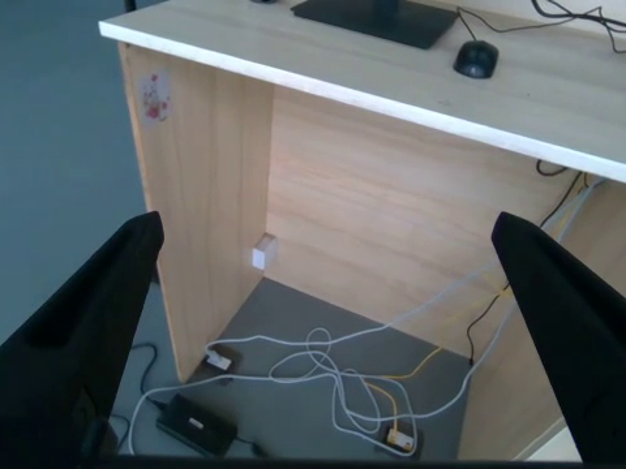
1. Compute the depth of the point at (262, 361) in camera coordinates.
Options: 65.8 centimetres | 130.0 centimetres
130.0 centimetres
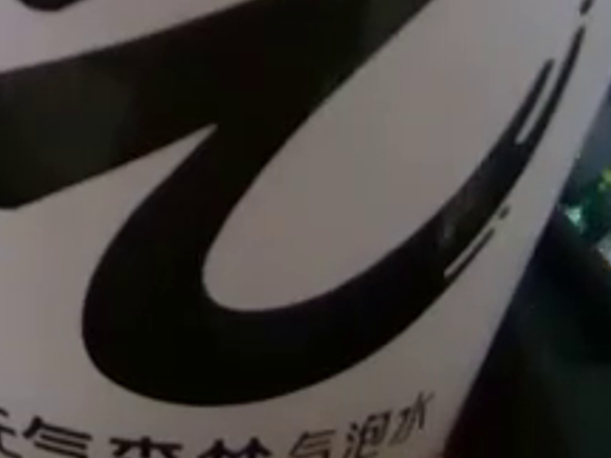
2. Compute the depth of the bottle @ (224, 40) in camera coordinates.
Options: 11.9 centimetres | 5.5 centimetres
5.5 centimetres
